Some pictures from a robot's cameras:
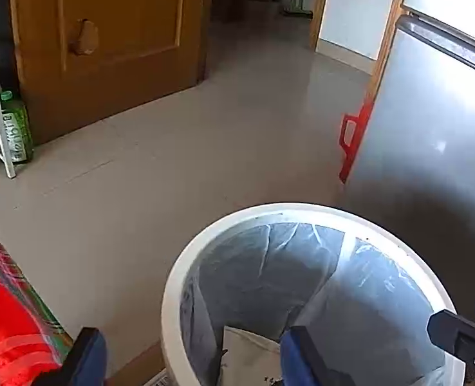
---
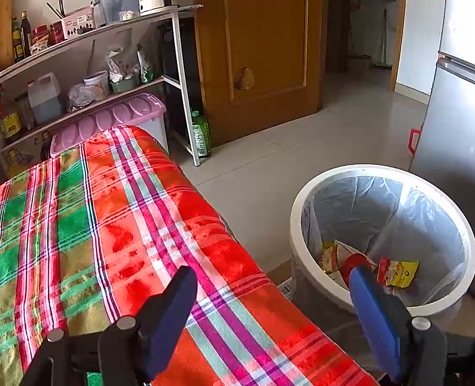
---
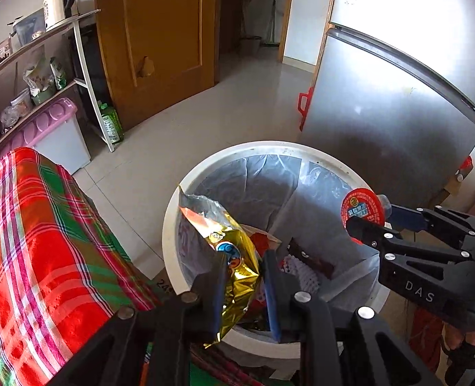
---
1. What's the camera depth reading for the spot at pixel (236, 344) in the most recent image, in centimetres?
12cm.
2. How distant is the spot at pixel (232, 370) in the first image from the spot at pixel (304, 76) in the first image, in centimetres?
185cm.
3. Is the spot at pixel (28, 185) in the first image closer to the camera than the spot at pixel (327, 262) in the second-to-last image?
Nope.
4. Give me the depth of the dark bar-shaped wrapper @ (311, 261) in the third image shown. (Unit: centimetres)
29cm.
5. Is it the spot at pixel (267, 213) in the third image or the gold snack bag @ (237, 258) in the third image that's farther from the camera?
The spot at pixel (267, 213) in the third image.
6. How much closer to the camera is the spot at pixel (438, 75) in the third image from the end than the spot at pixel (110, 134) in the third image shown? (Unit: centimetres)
37cm.
